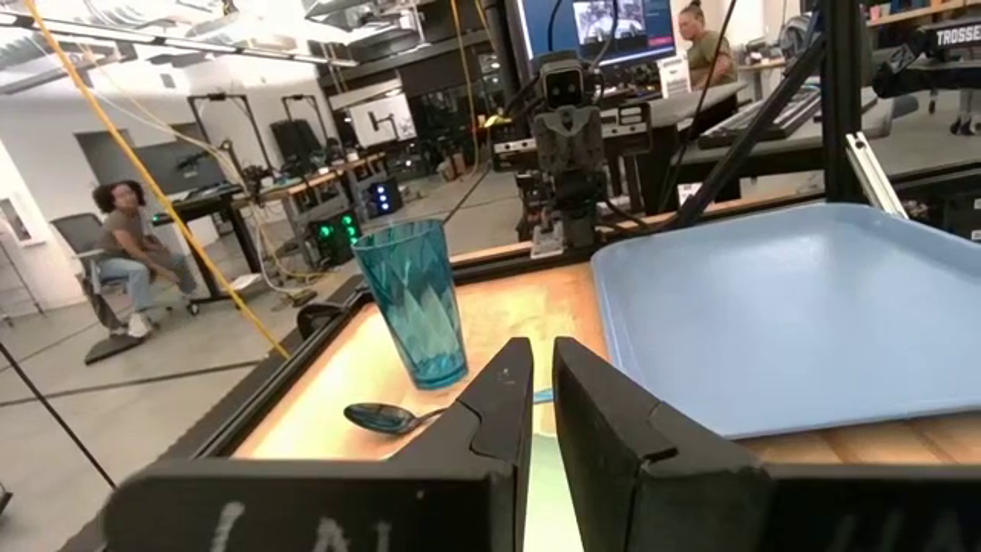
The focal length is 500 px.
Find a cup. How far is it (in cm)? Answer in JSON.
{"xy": [400, 253], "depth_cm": 44.4}
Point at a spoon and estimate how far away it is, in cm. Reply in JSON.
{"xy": [383, 419], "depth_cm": 43.5}
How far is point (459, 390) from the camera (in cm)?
48.6
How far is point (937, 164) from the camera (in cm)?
71.0
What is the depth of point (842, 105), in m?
0.648
